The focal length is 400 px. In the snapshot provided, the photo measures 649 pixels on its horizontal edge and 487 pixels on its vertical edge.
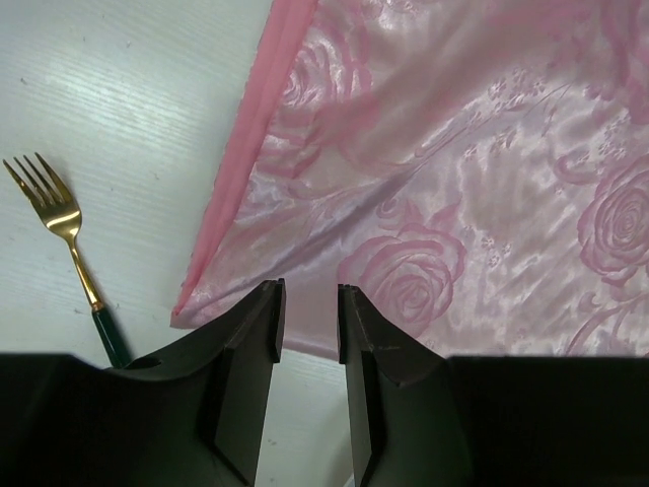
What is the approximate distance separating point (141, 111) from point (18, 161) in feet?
0.26

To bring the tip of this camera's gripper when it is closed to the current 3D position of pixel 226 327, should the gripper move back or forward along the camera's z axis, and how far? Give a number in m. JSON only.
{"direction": "back", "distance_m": 0.050}

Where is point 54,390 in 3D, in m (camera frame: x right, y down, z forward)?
(-0.025, 0.013, 0.036)

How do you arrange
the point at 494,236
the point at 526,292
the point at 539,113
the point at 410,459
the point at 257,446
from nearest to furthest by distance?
the point at 410,459, the point at 257,446, the point at 539,113, the point at 494,236, the point at 526,292

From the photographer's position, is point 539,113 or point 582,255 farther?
point 582,255

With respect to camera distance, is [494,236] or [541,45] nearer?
[541,45]

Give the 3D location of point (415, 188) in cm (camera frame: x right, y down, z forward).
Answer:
(7.1, -4.6, 31.2)

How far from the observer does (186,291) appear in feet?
0.94

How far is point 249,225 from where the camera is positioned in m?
0.28

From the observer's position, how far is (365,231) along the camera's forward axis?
31.3cm

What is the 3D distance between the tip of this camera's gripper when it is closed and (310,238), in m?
0.15

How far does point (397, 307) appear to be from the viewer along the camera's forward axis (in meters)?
0.33

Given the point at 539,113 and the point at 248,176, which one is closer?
the point at 248,176

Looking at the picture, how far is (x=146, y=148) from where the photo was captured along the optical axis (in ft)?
0.86

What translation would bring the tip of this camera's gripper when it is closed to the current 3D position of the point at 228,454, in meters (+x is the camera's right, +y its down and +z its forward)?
(-0.014, 0.027, -0.066)

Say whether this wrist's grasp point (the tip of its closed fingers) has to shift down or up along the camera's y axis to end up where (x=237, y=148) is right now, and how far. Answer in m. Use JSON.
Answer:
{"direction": "up", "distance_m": 0.084}

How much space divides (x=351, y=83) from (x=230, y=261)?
0.497ft

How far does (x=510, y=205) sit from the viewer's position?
33.7 centimetres

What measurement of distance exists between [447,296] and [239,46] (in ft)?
0.83

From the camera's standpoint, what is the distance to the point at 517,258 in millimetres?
352

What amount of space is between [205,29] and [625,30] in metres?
0.32

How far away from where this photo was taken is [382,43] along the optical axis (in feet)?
0.92

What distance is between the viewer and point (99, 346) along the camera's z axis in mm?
286

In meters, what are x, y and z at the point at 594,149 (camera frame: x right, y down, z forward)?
(0.232, -0.084, 0.338)

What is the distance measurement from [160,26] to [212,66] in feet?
0.12

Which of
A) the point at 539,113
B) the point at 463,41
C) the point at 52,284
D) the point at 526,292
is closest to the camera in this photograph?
the point at 52,284

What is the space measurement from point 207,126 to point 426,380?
0.856 feet
